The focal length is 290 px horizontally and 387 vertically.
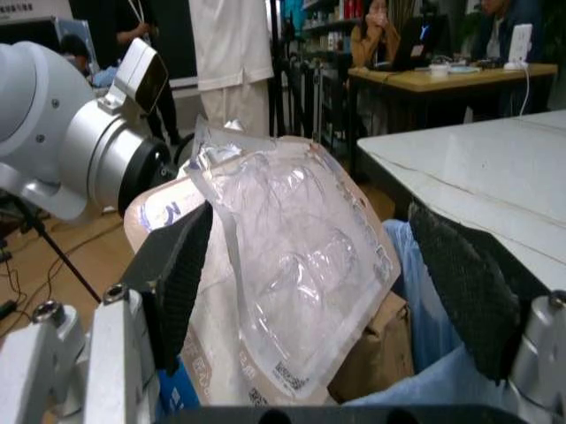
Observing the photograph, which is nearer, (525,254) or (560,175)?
(525,254)

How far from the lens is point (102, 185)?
264 millimetres

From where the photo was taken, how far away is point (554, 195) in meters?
0.395

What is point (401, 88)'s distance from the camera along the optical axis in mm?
1571

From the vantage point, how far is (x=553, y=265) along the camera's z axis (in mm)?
288

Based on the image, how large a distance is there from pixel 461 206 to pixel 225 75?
96.1 cm

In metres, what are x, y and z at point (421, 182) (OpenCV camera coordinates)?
(0.234, -0.038, 0.474)

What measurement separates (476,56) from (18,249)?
3.648 metres

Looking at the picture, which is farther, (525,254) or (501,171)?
(501,171)

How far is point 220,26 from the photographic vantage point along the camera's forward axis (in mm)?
1103

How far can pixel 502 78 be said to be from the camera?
1456mm

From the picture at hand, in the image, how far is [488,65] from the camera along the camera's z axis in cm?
161.0

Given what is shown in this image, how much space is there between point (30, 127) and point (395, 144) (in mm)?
623

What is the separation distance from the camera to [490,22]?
2.046 meters

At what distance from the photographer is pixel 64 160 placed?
0.857 feet

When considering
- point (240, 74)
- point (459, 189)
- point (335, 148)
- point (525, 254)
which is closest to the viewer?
point (525, 254)

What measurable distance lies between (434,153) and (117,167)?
55.7 cm

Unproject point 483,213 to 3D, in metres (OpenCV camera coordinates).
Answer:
(0.270, 0.000, 0.378)

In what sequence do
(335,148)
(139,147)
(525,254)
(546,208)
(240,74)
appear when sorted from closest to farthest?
(139,147)
(525,254)
(546,208)
(240,74)
(335,148)

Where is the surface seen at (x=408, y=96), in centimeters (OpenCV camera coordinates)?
(68.2, -46.7, 152.4)

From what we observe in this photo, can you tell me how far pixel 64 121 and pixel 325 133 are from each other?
3.196 meters

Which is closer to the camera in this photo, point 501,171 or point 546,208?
point 546,208

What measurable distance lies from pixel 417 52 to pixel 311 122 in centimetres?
162.6
